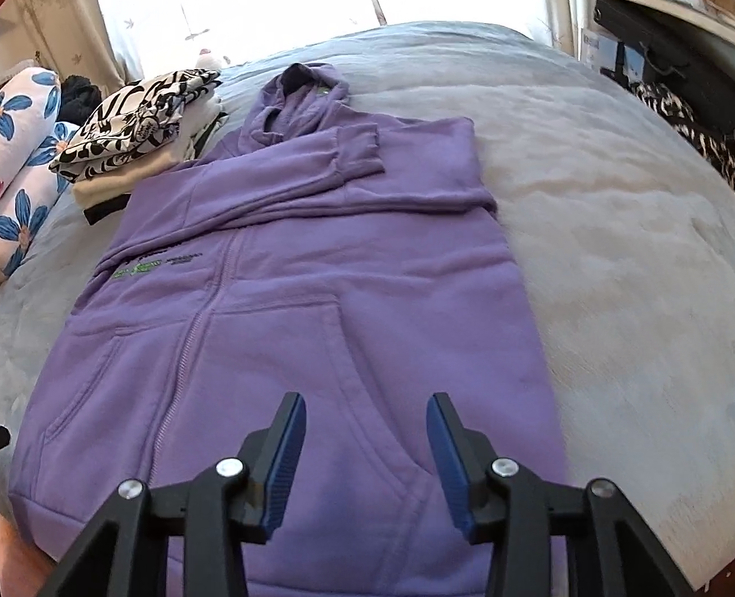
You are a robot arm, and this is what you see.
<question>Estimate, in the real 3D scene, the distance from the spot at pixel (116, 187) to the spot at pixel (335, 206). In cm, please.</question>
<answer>A straight line from the spot at pixel (116, 187) to the spot at pixel (335, 206) would be 46.8 centimeters long.</answer>
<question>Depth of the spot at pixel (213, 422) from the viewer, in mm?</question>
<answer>The z-distance from the camera to the spot at pixel (213, 422) is 201 millimeters.</answer>
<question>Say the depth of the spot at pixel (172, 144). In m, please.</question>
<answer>The range from the camera to the spot at pixel (172, 144) is 0.482 meters.</answer>
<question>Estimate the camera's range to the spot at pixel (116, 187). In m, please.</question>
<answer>The camera is separated from the spot at pixel (116, 187) by 0.488 meters.</answer>
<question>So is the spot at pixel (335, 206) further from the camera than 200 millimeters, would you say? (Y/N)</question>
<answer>Y</answer>
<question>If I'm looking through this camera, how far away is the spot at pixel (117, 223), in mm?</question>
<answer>The distance from the camera to the spot at pixel (117, 223) is 489 millimeters.</answer>
